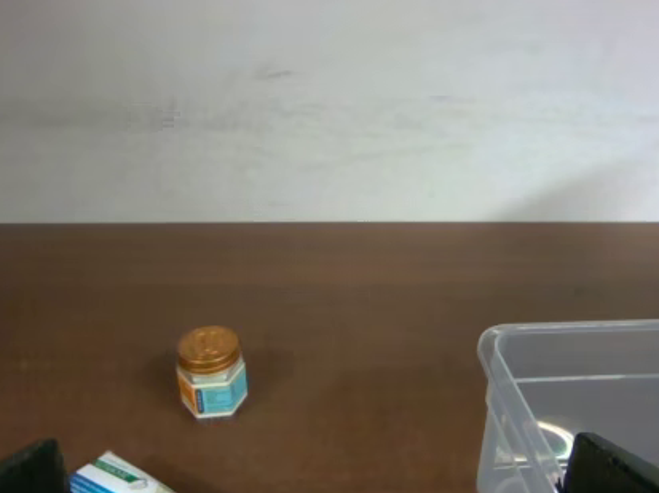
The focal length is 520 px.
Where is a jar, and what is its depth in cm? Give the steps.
Location: (211, 362)
Endpoints: (212, 326), (212, 417)
Size in pixels = 417 - 326 = 91 px
Actual size ≈ 5.9 cm
Depth = focal length * actual size / size in pixels = 520 * 5.9 / 91 = 33.7 cm
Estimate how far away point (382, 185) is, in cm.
61.1
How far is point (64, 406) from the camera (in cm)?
35.5
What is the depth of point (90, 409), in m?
0.35
